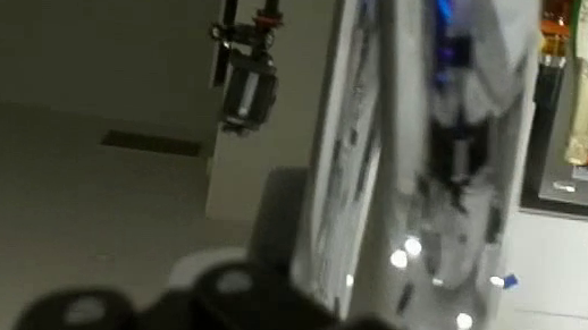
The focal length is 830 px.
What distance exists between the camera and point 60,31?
6800mm

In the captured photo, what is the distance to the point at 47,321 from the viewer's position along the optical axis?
11.0cm

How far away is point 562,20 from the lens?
117.6 cm

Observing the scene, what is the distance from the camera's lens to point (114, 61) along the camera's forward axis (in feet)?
22.550

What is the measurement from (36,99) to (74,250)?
238.8cm

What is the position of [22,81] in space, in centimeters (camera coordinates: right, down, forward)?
(-216.5, -68.8, 691.7)

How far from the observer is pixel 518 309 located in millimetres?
4287

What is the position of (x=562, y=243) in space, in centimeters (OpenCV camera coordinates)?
(136.8, 39.9, 417.0)

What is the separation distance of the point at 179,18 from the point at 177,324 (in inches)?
269.09

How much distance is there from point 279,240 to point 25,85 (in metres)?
7.154

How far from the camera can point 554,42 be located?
1.220 meters

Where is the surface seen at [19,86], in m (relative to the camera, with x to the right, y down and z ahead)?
(-2.186, -0.643, 6.931)

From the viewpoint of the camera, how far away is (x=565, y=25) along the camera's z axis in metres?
1.175

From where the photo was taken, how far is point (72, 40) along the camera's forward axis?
22.373 ft

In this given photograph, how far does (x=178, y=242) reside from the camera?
533.2 cm
